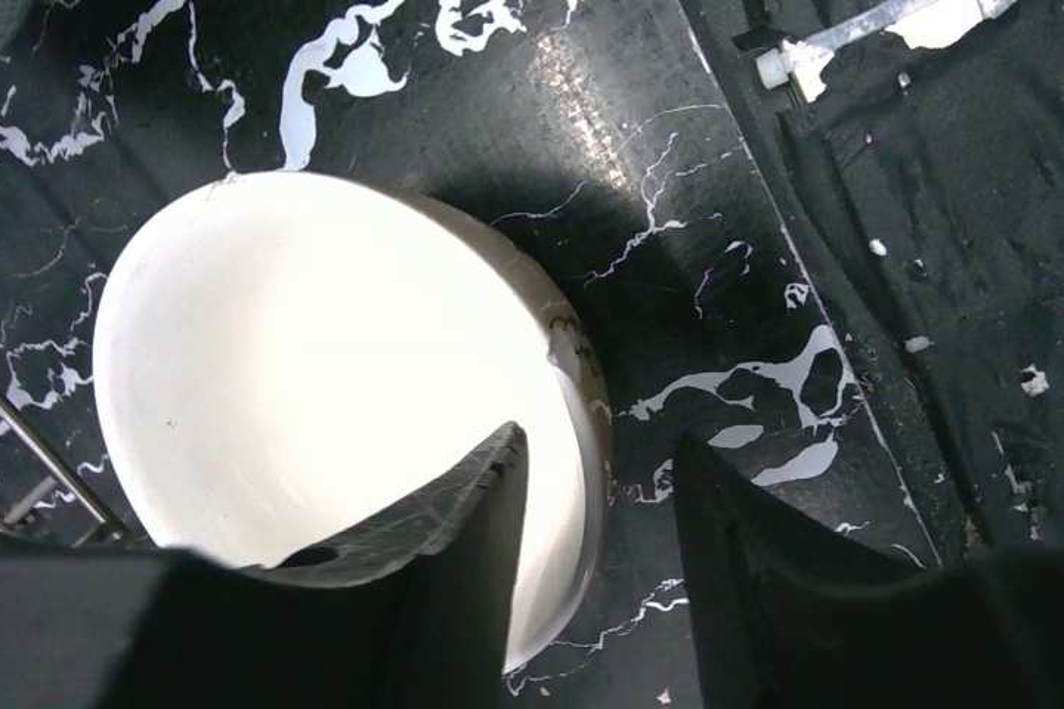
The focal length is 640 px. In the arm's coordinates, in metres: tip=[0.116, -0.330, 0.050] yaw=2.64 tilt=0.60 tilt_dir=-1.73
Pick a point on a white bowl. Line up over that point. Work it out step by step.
White bowl: pixel (334, 328)
Spot straight below the gripper: (625, 388)
Gap right in the picture: about -0.066 m
Gap up in the picture: about 0.022 m
Picture right, in the arm's axes = (cos(yaw), sin(yaw)) = (cos(2.64), sin(2.64)) = (-0.877, 0.481)
Picture up, in the arm's axes = (-sin(yaw), cos(yaw)) = (-0.481, -0.877)
Move = gap right * picture right + gap up * picture up = -0.066 * (-0.877, 0.481) + 0.022 * (-0.481, -0.877) = (0.047, -0.051) m
New position = tip + move = (0.116, -0.330) + (0.047, -0.051) = (0.163, -0.381) m
Distance to move = sqrt(0.047^2 + (-0.051)^2) = 0.069 m
Lined up to begin with (within 0.02 m)? 0.069 >= 0.02, so no
